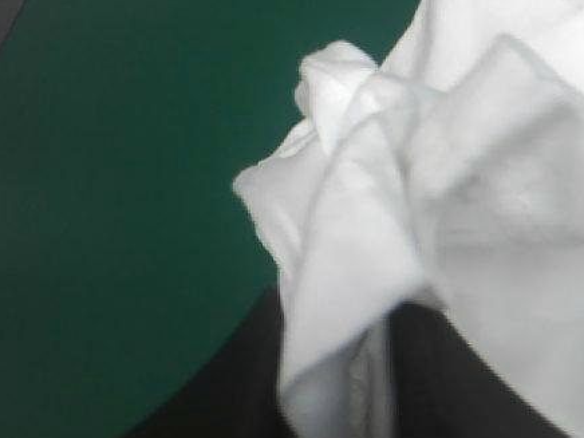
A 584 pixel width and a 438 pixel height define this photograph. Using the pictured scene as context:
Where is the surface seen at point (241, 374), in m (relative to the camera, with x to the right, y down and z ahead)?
(-0.006, 0.020, 0.090)

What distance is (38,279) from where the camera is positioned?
0.449 meters

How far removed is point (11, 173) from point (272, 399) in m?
0.468

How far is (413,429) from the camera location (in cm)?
9.5

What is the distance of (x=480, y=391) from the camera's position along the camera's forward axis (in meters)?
0.084

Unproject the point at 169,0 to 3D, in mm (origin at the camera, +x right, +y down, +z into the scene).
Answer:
(-71, -127, 382)

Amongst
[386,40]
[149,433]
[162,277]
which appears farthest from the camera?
[162,277]

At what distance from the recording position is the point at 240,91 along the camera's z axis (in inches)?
12.77

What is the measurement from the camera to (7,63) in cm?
53.8

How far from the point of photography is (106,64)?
42.3 cm

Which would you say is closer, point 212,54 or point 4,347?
point 212,54

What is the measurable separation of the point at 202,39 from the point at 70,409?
220mm

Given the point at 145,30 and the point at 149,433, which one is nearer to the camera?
the point at 149,433

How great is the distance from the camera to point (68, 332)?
0.410 m

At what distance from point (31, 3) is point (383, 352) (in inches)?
19.84

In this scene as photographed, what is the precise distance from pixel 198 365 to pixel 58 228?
6.68 inches

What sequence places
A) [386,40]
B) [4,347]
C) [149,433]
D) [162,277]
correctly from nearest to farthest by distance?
[149,433] < [386,40] < [162,277] < [4,347]

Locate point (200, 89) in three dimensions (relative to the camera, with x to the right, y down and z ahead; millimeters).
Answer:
(-48, -69, 348)

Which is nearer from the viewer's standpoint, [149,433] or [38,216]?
[149,433]

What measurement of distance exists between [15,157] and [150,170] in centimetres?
18.4

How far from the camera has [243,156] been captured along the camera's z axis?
31.7 centimetres

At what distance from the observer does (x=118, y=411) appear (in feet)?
1.189

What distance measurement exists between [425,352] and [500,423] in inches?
0.72
